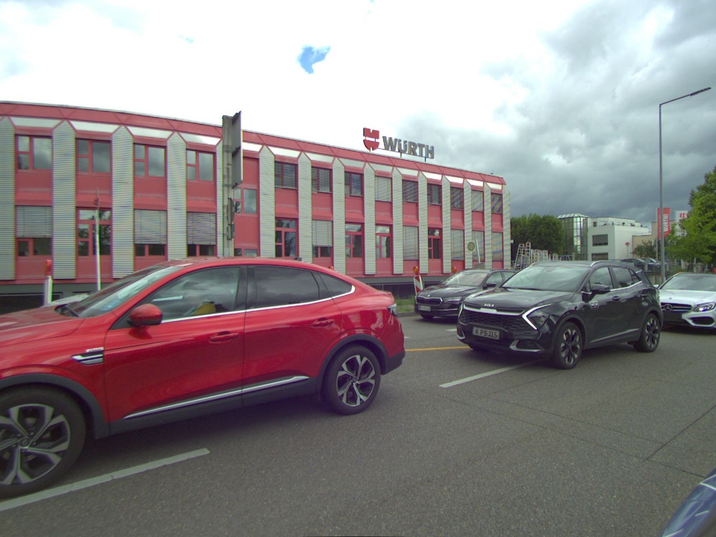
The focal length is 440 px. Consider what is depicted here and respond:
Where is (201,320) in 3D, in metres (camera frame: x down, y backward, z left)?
(0.41, -3.65, 1.28)

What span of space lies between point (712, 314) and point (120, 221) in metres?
20.5

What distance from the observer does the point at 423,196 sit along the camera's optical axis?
28291 millimetres

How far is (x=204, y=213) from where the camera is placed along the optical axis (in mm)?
20546

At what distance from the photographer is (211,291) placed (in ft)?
13.7

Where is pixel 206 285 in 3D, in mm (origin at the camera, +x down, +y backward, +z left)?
(151, -4153, 1418)

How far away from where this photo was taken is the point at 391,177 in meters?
26.9

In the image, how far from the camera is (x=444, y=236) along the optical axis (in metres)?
29.3

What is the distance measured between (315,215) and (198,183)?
615cm

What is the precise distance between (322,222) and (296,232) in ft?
5.61

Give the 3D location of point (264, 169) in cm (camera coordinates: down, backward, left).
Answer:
(-477, -2216, 466)

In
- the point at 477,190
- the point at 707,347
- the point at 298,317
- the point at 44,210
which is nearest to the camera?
the point at 298,317

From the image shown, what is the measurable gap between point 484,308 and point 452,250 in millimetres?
23175

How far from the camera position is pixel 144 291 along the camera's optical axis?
345 cm

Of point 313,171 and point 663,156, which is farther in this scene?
point 663,156

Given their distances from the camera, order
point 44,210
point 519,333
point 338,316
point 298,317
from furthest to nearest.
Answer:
point 44,210, point 519,333, point 338,316, point 298,317

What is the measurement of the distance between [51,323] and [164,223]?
17910 mm

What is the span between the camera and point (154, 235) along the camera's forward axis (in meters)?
19.5

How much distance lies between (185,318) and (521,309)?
16.0 feet

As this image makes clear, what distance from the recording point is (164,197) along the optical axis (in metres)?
19.7

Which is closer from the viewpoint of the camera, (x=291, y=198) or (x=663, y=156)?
(x=291, y=198)

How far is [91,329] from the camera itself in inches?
126

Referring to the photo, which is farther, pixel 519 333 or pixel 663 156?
pixel 663 156
